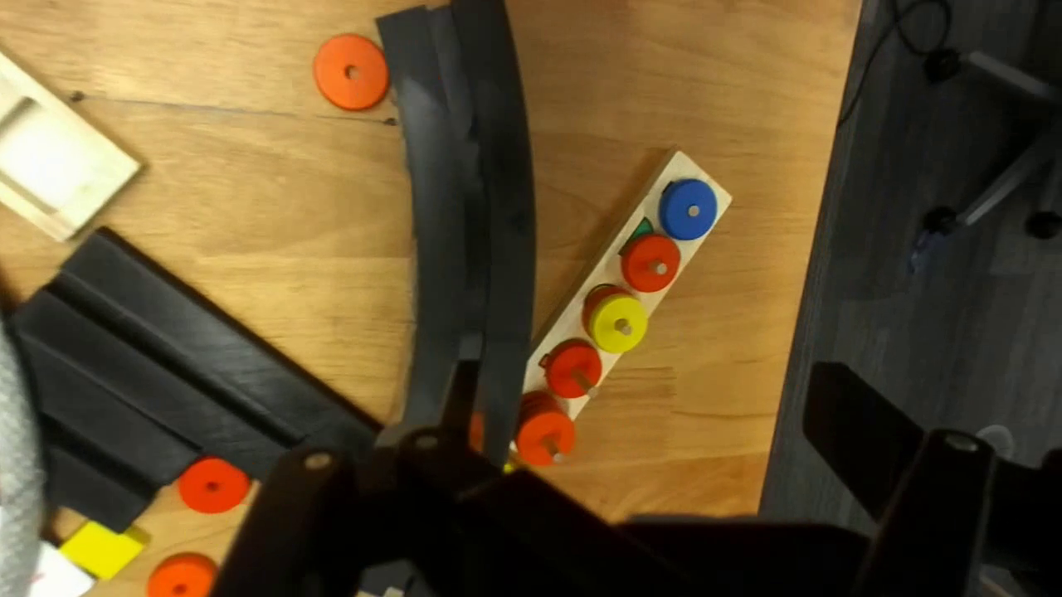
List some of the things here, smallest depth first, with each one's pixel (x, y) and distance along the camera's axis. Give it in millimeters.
wooden peg board: [57, 171]; 292 mm
black grooved track: [454, 69]; 295 mm
orange disc: [350, 70]; 314 mm
black grooved track: [134, 377]; 320 mm
yellow block: [102, 552]; 340 mm
orange disc: [211, 484]; 353 mm
orange disc: [545, 431]; 367 mm
yellow disc: [618, 323]; 369 mm
blue disc: [689, 207]; 373 mm
red disc: [650, 262]; 375 mm
red disc: [599, 293]; 378 mm
red disc: [574, 364]; 381 mm
wooden peg board: [566, 323]; 384 mm

